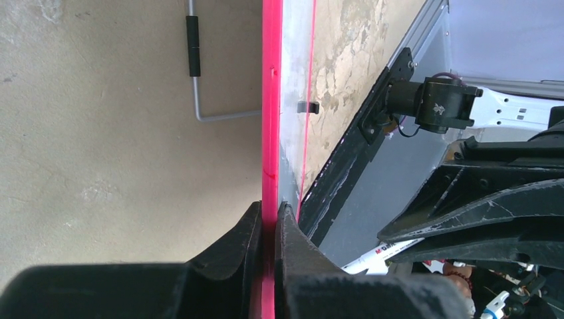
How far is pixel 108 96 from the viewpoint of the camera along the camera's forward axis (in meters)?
0.23

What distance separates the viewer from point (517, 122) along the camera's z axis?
445mm

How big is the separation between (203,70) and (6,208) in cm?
18.7

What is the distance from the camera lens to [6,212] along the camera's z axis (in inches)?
8.01

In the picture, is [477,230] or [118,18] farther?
[118,18]

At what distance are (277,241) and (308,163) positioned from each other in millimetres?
359

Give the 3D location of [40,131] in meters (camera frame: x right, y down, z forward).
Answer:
(-0.178, -0.022, 0.204)

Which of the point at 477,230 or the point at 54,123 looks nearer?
the point at 477,230

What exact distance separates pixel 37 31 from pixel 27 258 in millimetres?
169

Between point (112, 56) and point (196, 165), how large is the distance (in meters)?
0.13

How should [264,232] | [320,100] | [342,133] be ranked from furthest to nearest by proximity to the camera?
[342,133] > [320,100] > [264,232]

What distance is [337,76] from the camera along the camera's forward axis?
440mm

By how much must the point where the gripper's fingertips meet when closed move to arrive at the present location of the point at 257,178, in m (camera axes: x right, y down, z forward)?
(-0.031, -0.003, 0.227)

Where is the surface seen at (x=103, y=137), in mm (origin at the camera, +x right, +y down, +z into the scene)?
(-151, -20, 234)

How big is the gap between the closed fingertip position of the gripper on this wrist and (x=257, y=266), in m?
0.06

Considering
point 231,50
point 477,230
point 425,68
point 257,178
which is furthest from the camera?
point 425,68

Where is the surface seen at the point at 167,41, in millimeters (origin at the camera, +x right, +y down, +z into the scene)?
(-104, -105, 247)

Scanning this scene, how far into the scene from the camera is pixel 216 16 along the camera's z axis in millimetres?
272

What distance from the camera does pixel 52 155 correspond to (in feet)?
0.70

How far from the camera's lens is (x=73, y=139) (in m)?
0.22

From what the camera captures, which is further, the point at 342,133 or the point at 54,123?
the point at 342,133

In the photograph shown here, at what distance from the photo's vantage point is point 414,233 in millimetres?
191

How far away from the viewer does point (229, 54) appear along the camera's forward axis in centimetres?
29.4

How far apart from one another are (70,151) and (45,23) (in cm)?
9.0

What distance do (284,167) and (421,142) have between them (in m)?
0.76

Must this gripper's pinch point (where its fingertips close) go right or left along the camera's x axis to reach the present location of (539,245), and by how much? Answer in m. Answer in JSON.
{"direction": "right", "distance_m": 0.153}

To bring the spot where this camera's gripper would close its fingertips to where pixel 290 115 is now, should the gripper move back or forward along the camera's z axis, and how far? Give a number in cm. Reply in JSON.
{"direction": "back", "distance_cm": 2.0}
